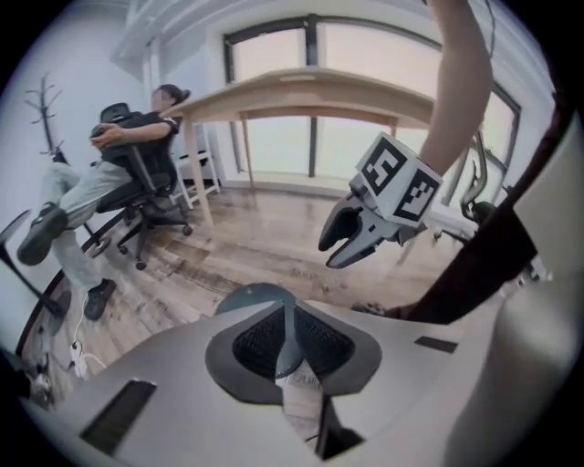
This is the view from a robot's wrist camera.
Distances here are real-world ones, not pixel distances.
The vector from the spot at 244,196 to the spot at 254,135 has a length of 78.9 centimetres.
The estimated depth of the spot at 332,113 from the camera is 73.5 centimetres.
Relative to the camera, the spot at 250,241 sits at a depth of 79.2 centimetres.
